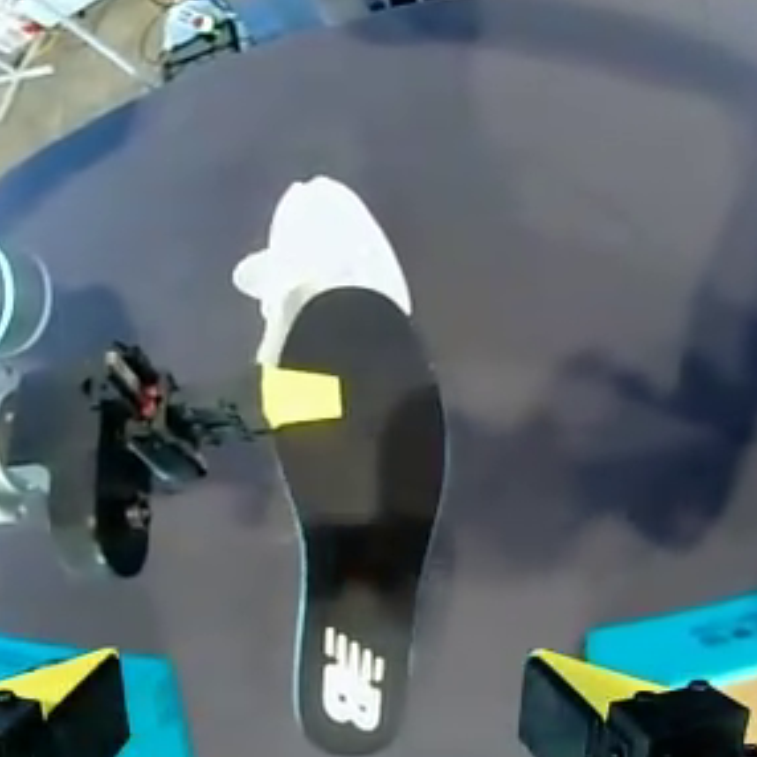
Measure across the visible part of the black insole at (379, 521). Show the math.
Physical size ~ 6.4 cm
Opposite edges: (300, 521), (432, 521)
Size in pixels = 432 - 300 = 132 px
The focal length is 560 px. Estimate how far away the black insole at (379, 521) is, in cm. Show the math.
Distance from the camera = focal length * physical size / size in pixels = 560 * 6.4 / 132 = 27.2 cm
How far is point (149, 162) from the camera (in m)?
0.55
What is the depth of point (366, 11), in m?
0.81
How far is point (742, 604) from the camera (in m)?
0.36
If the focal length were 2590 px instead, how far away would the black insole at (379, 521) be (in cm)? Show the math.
Distance from the camera = focal length * physical size / size in pixels = 2590 * 6.4 / 132 = 125.6 cm
